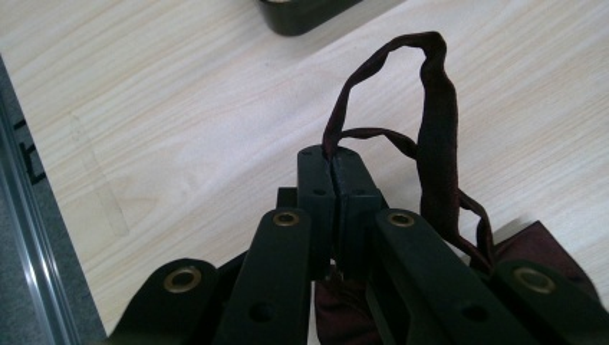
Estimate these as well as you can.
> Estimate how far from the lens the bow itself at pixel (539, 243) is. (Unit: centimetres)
14.5
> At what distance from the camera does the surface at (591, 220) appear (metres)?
0.150
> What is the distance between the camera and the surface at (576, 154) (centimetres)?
15.5
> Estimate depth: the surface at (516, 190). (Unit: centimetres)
15.7
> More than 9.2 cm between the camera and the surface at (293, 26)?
Yep
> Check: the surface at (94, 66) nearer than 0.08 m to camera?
Nope
